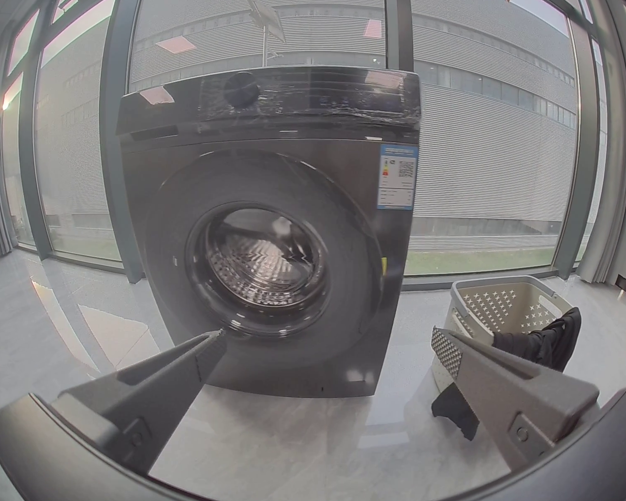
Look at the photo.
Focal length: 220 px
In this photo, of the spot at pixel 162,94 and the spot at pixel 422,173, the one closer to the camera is the spot at pixel 162,94.
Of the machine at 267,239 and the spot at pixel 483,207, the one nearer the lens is the machine at 267,239.
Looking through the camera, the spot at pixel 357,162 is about 32 centimetres away.
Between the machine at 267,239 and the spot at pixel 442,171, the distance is 97 centimetres.
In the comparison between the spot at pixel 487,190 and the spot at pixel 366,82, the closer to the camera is the spot at pixel 366,82.
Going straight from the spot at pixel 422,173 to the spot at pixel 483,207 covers 44 centimetres.
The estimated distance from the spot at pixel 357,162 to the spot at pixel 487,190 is 109 centimetres.
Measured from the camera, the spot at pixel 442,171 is 93 centimetres away.
